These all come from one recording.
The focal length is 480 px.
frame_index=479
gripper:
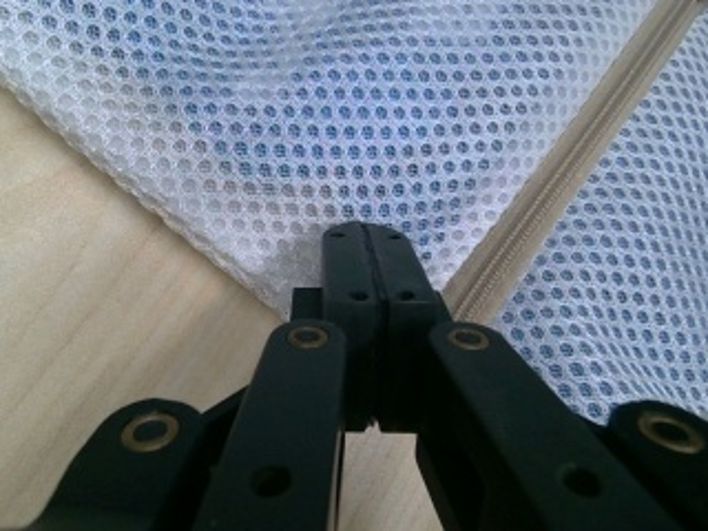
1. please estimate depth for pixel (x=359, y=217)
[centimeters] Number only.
10.2
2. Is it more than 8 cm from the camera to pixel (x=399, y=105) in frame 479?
Yes.
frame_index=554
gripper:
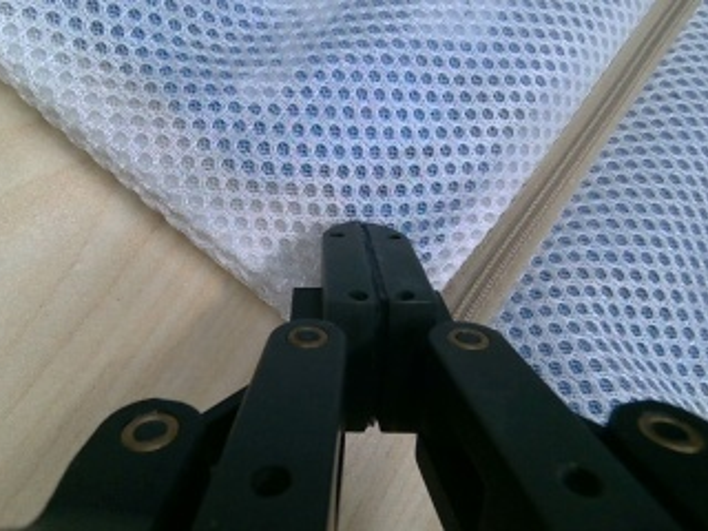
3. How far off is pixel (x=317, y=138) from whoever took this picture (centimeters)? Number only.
10.9
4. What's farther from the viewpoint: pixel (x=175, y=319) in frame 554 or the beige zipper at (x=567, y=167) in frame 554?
beige zipper at (x=567, y=167) in frame 554
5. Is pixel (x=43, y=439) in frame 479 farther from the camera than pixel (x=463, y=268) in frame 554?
No.
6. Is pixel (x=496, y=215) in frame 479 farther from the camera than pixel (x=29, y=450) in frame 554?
Yes.
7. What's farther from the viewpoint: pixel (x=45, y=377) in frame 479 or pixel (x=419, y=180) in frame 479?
pixel (x=419, y=180) in frame 479
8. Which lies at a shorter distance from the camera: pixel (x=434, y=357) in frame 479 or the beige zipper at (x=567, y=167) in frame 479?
pixel (x=434, y=357) in frame 479
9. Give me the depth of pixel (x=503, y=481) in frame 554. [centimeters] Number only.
5.1
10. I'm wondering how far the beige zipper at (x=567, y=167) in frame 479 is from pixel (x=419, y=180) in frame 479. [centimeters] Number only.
4.0
